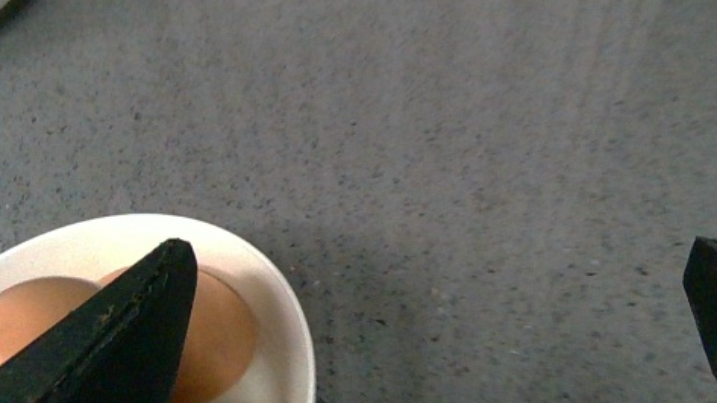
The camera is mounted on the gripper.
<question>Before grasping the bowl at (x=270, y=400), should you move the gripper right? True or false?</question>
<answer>False.</answer>
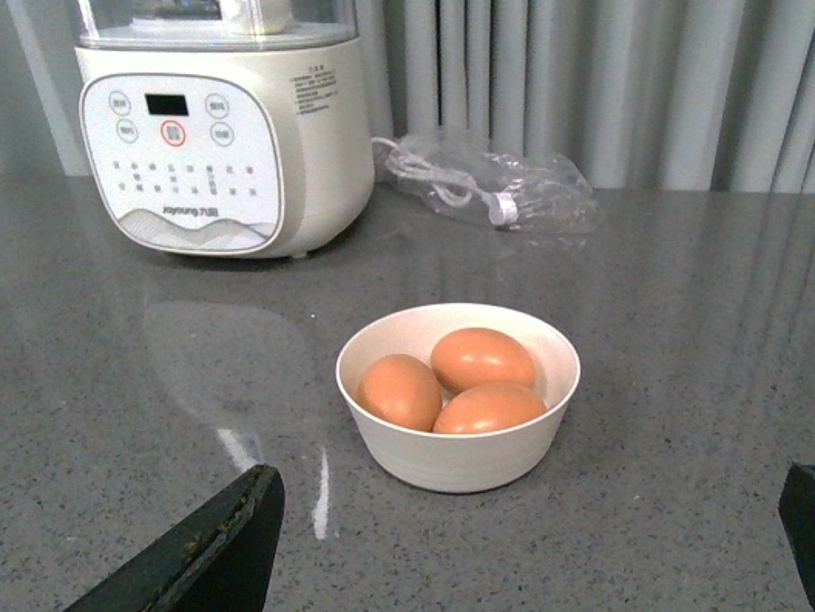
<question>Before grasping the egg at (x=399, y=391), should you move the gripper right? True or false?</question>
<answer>False.</answer>
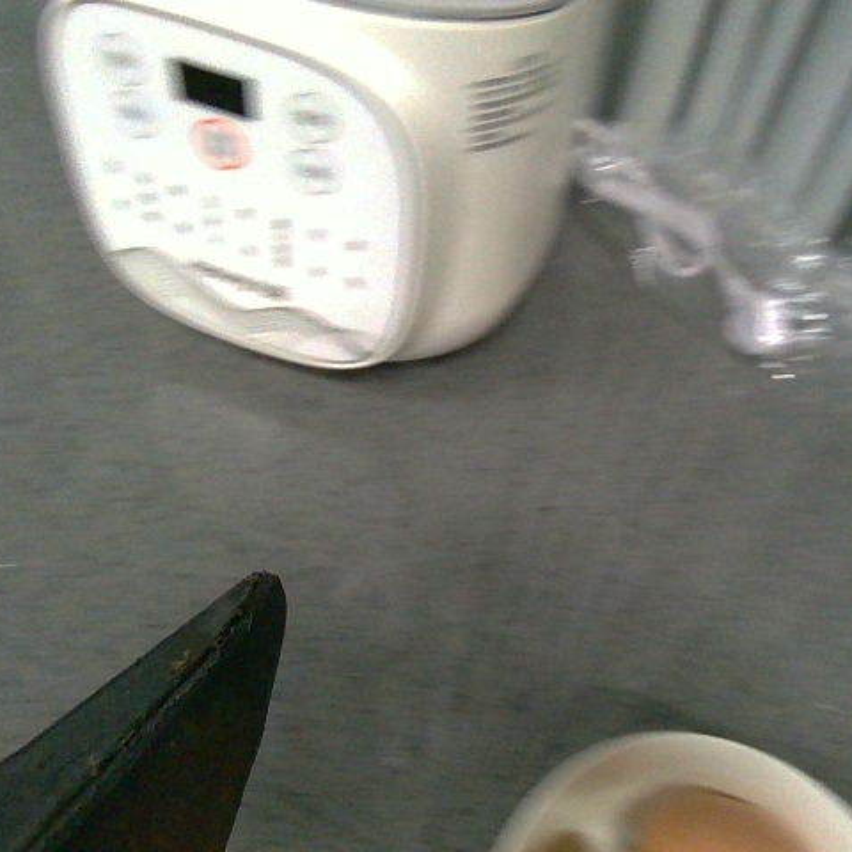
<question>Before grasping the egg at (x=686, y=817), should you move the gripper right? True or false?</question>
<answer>True.</answer>
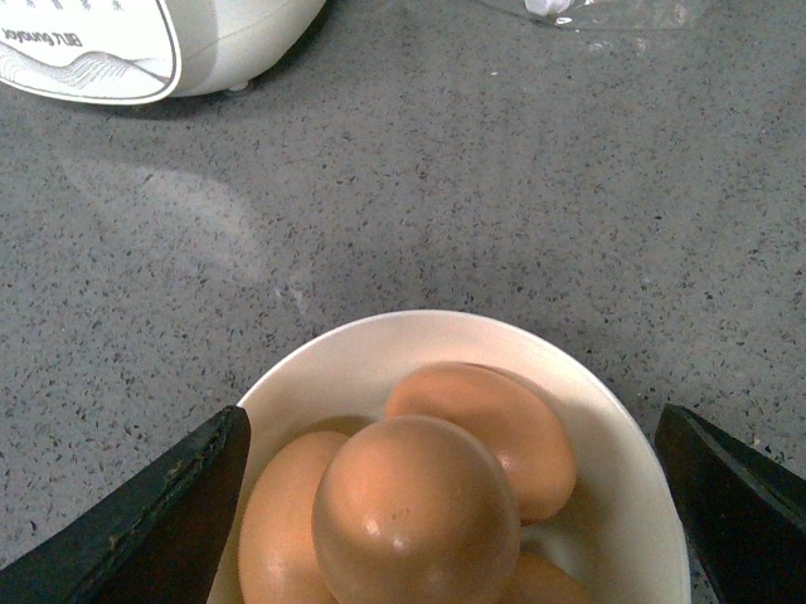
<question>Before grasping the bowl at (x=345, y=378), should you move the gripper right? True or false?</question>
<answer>False.</answer>
